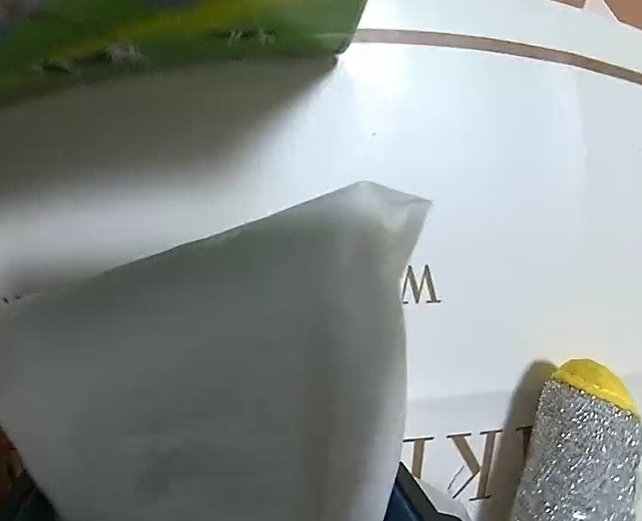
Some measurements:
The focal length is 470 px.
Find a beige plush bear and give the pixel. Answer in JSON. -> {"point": null}
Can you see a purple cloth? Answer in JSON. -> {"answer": false}
distance camera the glittery silver tube
Use centimetres. Answer in JSON. -> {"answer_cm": 11.3}
